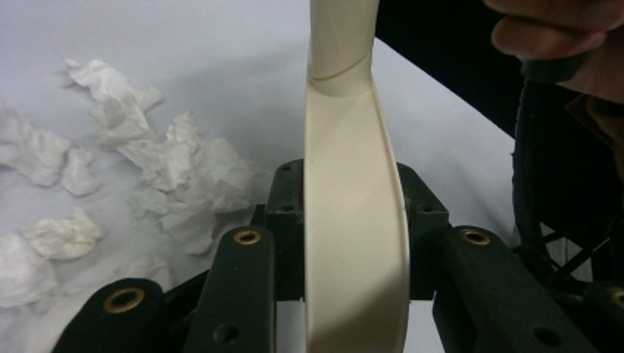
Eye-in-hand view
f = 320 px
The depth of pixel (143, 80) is 233 mm.
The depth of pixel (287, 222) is 78 mm.
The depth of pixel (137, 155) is 171 mm.
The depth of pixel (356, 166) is 85 mm.
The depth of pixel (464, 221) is 270 mm.
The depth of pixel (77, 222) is 155 mm.
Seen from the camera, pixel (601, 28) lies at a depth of 132 mm.
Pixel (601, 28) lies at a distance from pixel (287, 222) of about 155 mm.
